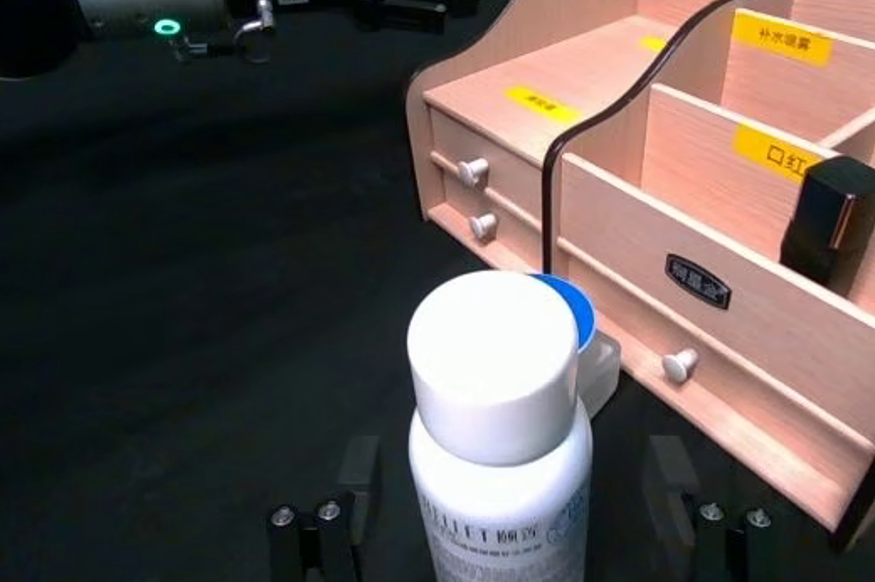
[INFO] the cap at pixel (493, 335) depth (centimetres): 13.3
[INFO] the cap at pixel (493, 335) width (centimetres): 3.2
